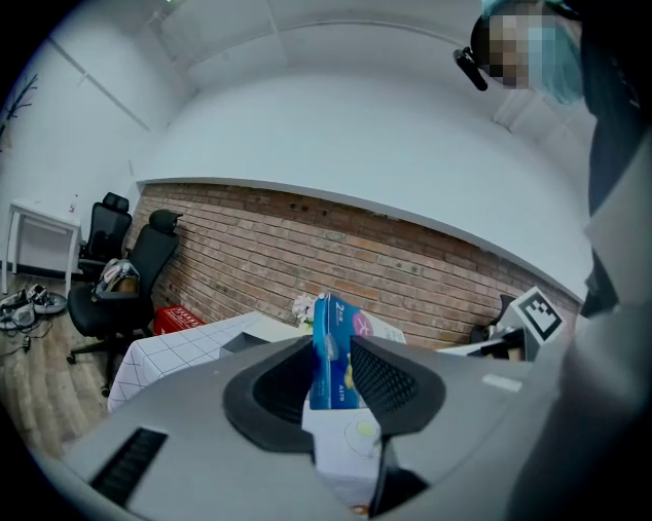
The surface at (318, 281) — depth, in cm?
Depth: 77.7 cm.
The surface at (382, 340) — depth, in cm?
Depth: 10.0 cm.
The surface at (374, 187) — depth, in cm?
Depth: 66.8 cm.
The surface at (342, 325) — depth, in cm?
Depth: 12.6 cm.
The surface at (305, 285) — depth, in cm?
Depth: 78.0 cm.
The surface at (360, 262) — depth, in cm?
Depth: 76.7 cm.
